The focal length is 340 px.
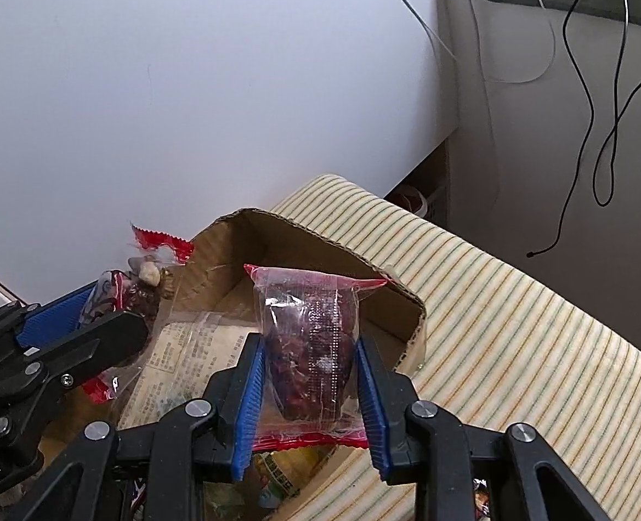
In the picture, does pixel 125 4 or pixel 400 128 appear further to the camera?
pixel 400 128

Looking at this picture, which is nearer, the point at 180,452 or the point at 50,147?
the point at 180,452

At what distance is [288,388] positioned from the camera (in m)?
0.11

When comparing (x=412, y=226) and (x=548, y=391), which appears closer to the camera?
(x=548, y=391)

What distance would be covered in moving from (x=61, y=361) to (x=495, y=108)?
0.58m

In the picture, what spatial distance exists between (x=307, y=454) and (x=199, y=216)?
22.6cm

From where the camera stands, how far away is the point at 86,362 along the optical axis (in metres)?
0.10

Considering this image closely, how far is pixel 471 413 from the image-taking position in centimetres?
17.2

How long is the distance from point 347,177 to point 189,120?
0.22 meters

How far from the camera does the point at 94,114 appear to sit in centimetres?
18.9

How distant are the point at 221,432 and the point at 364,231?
0.23m

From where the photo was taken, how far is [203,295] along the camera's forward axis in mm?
257

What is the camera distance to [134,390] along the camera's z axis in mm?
183

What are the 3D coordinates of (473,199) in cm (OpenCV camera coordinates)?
(30.4, -12.0, 61.6)

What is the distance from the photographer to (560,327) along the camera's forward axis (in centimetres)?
18.2

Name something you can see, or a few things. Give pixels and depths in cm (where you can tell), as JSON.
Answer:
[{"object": "clear packet", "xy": [307, 352]}, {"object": "cardboard box", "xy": [343, 253], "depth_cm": 19.4}]

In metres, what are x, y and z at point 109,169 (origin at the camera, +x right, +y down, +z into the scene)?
(-0.163, -0.071, 0.220)

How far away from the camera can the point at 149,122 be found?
22.4cm
